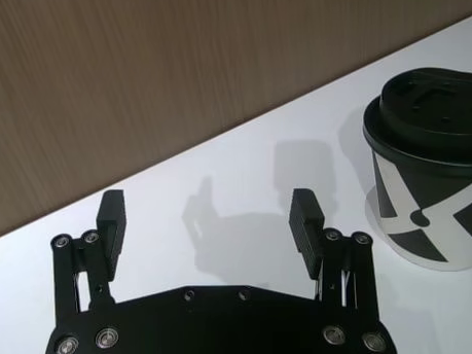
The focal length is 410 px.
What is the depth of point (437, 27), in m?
0.55
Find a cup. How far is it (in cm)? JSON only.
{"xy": [441, 169], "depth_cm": 20.2}
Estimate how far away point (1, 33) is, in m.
0.31
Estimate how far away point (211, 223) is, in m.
0.33
